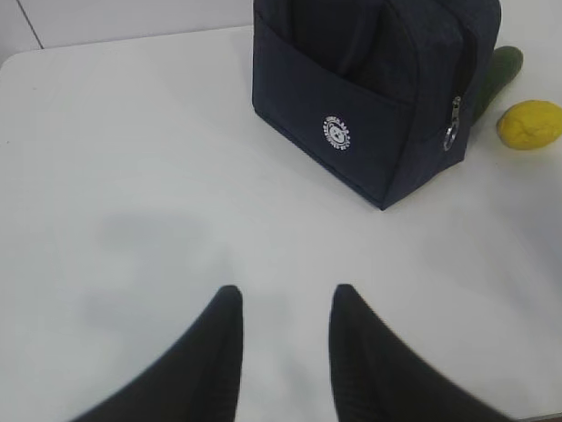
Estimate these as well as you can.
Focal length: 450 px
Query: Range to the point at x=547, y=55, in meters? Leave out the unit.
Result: 0.585
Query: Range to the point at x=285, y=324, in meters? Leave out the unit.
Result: 0.375
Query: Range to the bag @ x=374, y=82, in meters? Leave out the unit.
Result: 0.363
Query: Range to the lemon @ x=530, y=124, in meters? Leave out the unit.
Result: 0.458
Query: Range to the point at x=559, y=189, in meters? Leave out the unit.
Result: 0.449
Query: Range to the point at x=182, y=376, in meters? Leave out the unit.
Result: 0.077
